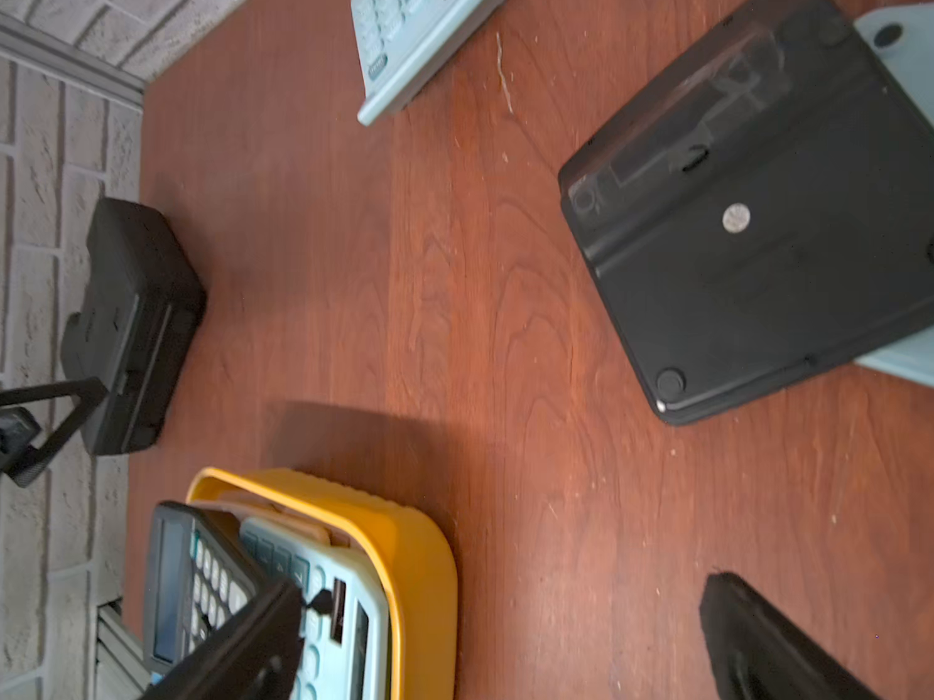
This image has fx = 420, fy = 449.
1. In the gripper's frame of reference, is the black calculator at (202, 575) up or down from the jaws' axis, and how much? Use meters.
Shift 0.145 m down.
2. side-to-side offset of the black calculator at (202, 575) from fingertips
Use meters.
Maybe 0.193 m to the left.
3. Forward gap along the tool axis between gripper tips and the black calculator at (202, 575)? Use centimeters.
I'd say 11.8 cm.
